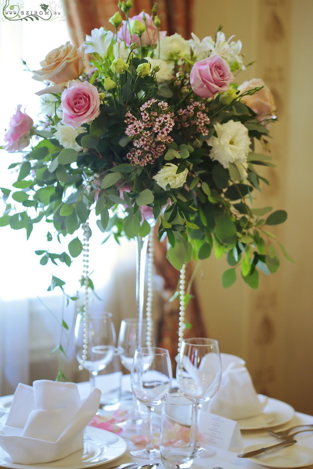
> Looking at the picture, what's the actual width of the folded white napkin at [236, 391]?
Best guess: 0.13 m.
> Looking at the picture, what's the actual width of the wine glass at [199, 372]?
Best guess: 0.08 m.
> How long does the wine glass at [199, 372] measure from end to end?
Maybe 0.22 m.
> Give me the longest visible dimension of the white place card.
Roughly 0.09 m.
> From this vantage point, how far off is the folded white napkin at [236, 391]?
Roughly 1.41 m from the viewpoint.
